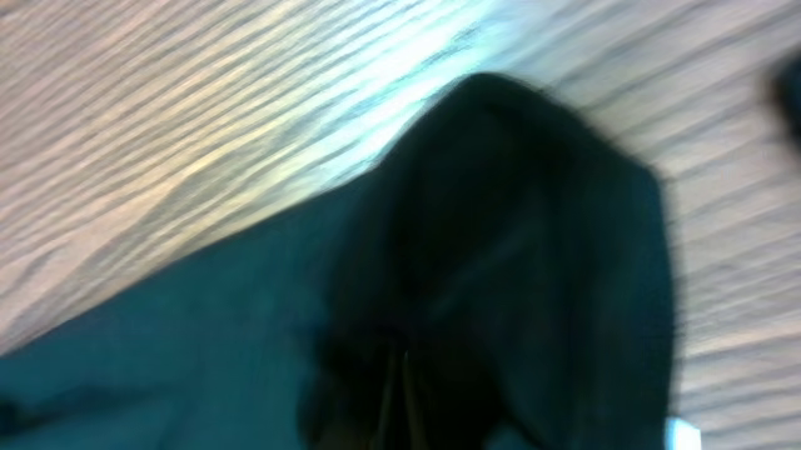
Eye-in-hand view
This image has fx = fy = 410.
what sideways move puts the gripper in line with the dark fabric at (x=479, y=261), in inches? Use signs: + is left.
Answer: -1.1
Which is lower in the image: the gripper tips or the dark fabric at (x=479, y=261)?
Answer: the gripper tips
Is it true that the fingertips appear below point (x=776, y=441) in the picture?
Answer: no
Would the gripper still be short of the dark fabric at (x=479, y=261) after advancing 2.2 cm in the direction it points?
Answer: yes
